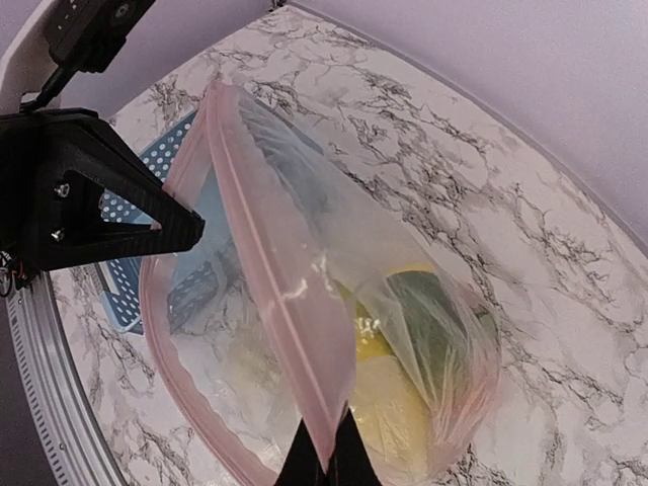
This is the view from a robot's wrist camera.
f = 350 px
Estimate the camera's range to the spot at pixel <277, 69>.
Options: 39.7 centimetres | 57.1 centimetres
57.1 centimetres

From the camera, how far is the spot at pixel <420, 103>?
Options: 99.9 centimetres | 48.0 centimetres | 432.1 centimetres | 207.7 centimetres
48.0 centimetres

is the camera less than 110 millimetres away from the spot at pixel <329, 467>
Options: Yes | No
Yes

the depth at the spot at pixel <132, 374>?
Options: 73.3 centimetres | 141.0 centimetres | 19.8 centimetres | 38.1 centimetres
38.1 centimetres

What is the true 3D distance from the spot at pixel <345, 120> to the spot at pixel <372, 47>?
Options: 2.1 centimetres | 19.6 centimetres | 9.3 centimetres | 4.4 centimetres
19.6 centimetres

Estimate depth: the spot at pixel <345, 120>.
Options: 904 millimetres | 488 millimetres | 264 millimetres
488 millimetres

